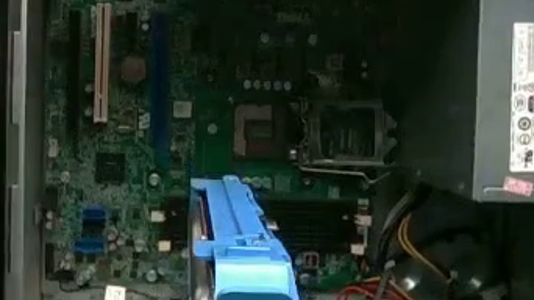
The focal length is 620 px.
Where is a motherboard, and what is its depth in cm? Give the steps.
Pixel: (231, 69)
Edges: (46, 120), (393, 122)
Apparent size = √((393 − 46)² + (122 − 120)²) = 347 px
Real size ≈ 25.1 cm
Depth = focal length × real size ÷ apparent size = 620 × 25.1 ÷ 347 = 44.8 cm
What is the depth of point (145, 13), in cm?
44.7
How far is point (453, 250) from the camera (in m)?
0.476
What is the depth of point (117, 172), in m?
0.458
